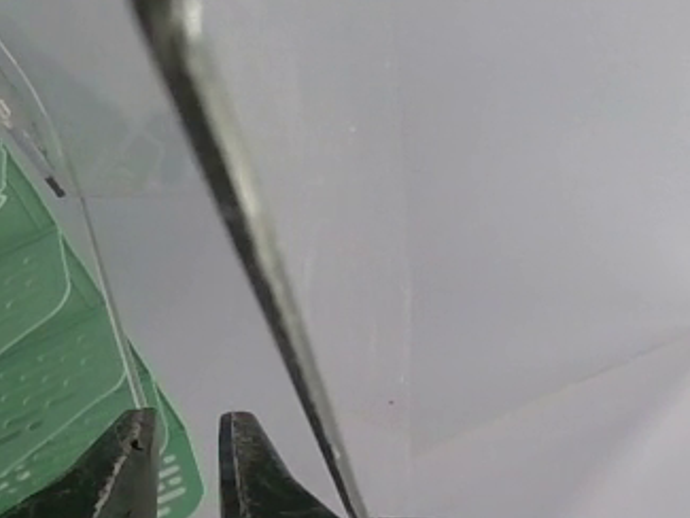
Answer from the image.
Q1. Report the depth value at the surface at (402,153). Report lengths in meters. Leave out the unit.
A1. 0.740

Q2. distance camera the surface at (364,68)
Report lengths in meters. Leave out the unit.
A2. 0.665

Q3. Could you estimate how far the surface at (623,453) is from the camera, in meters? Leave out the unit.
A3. 1.047

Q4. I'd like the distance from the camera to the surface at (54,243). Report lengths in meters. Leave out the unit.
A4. 0.530

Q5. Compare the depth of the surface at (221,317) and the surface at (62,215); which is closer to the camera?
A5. surface at (62,215)

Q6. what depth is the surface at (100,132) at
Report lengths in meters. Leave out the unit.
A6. 0.612

